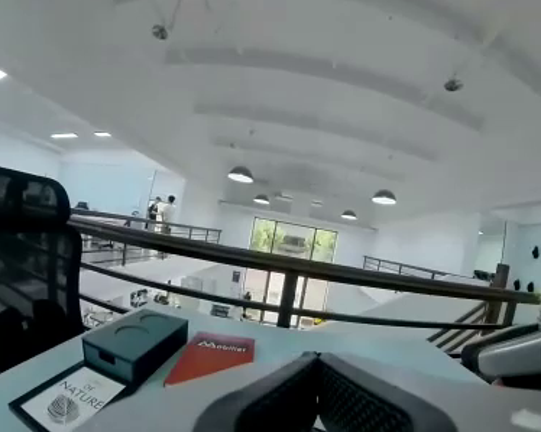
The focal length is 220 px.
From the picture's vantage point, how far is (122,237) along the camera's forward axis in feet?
3.224

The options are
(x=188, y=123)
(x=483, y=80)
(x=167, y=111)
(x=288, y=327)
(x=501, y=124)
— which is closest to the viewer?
(x=288, y=327)

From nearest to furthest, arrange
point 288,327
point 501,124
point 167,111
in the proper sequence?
point 288,327 < point 501,124 < point 167,111

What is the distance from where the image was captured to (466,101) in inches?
96.20

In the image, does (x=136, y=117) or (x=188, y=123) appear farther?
(x=188, y=123)

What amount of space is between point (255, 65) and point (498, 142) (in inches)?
171.33

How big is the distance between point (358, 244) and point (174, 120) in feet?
18.765

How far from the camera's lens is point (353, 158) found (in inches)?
199.36

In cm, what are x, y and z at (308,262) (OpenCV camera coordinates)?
(16.1, 19.7, 90.5)

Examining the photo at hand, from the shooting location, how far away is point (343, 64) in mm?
2861

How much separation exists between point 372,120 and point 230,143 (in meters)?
3.474

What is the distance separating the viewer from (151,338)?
43.9 centimetres

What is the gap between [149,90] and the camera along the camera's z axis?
332.5 centimetres

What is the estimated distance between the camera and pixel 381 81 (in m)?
2.904

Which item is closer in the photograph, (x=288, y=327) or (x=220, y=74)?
(x=288, y=327)

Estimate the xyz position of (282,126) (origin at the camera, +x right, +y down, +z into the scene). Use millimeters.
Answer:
(222, -1923, 4596)

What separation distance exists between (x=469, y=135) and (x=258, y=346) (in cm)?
479.2

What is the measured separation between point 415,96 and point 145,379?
4.247m

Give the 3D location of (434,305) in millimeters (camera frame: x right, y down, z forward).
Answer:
(2038, 1095, 2091)

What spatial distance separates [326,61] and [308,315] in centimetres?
349.7

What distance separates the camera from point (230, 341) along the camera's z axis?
55.0cm

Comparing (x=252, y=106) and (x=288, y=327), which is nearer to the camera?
(x=288, y=327)

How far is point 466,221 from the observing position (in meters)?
3.293
